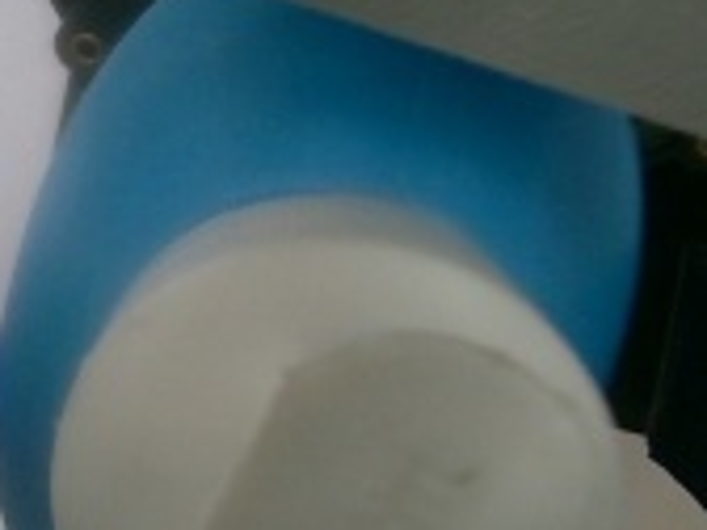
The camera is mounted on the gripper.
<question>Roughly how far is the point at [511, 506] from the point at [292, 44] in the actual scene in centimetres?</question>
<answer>~5.0 centimetres</answer>
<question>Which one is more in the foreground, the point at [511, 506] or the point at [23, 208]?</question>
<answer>the point at [511, 506]</answer>
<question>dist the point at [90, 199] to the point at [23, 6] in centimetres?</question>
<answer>~25.4 centimetres</answer>
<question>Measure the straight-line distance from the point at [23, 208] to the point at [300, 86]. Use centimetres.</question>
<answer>~27.6 centimetres</answer>
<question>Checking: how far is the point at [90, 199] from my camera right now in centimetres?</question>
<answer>~9.1 centimetres</answer>
